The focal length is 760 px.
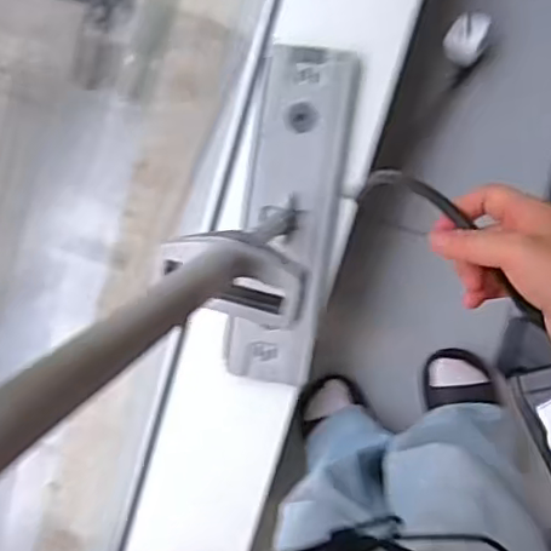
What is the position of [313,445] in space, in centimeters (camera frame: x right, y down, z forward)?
(5.6, 25.3, 112.5)

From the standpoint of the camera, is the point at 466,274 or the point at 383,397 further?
the point at 383,397

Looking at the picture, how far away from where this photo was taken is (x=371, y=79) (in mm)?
994

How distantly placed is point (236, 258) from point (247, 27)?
1.507 feet

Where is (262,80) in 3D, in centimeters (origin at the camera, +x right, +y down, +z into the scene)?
(-1.9, -25.9, 101.7)

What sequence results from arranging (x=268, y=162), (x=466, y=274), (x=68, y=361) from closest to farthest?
(x=68, y=361)
(x=466, y=274)
(x=268, y=162)

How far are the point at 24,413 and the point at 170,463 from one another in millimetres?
777

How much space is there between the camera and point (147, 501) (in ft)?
3.591

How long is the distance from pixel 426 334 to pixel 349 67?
1.326ft

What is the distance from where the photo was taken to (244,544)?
106.8cm

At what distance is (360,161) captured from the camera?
3.298ft

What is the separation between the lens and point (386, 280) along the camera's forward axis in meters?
1.143

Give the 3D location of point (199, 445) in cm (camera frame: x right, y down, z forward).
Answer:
(-11.0, 24.5, 107.6)

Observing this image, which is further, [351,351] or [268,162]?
[351,351]

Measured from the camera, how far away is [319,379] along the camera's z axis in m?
1.159

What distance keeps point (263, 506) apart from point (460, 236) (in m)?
0.727

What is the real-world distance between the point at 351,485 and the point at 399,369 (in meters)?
0.292

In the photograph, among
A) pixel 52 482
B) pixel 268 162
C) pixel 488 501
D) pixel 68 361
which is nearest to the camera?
pixel 68 361

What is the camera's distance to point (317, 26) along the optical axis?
100.6 cm

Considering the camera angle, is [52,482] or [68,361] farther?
[52,482]

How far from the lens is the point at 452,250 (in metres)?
0.436

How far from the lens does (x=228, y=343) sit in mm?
1040

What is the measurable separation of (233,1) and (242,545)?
75.2cm
